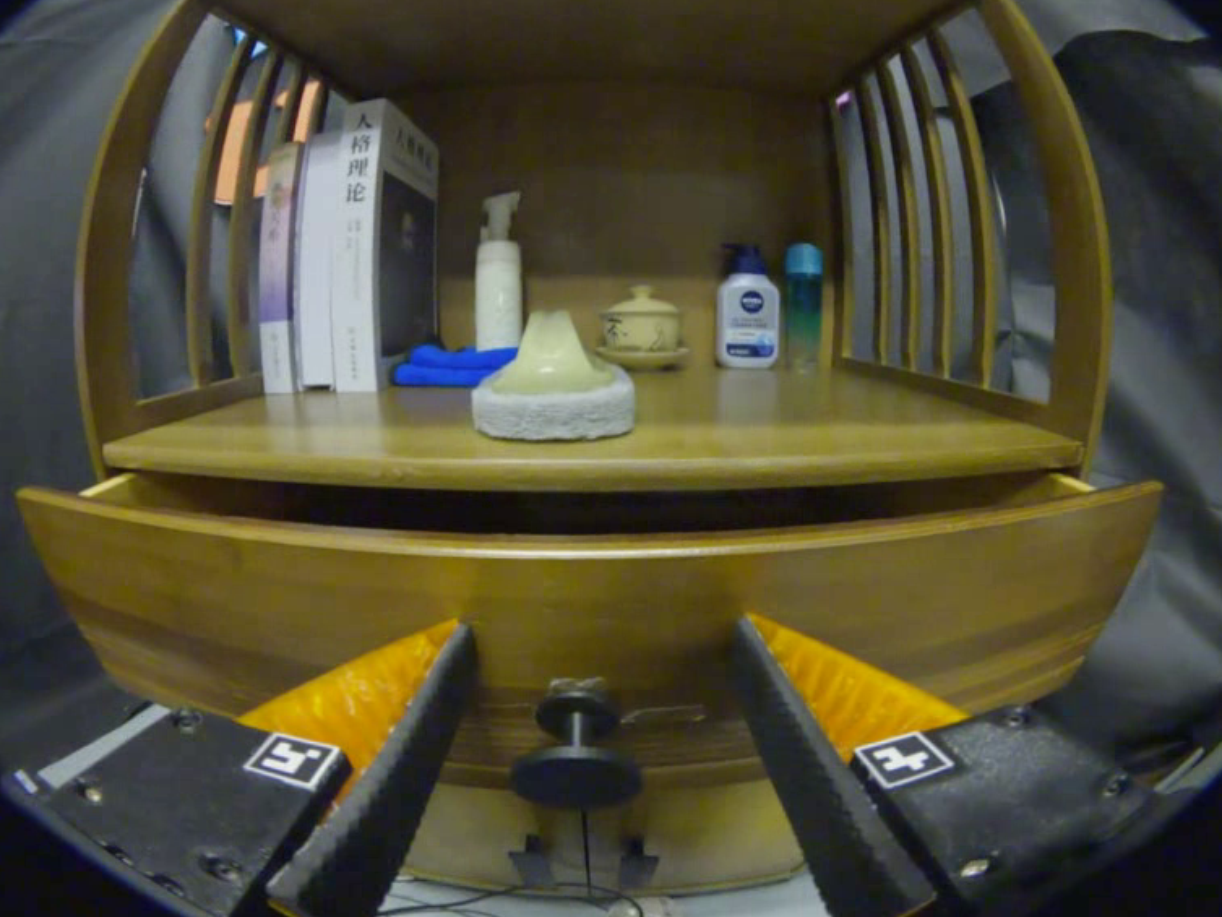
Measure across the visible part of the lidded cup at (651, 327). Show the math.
Physical span ≈ 7.1 cm
Edges: (601, 327), (682, 327)
Span in the image = 682 - 601 = 81 px
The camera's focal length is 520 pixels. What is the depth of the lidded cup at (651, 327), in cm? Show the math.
Distance = focal length · physical span / span in the image = 520 · 7.1 / 81 = 45.6 cm
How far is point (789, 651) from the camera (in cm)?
12.1
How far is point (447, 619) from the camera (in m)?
0.14
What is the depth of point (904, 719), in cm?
7.8
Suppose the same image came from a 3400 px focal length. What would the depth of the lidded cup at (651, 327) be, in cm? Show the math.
Distance = focal length · physical span / span in the image = 3400 · 7.1 / 81 = 298.0 cm
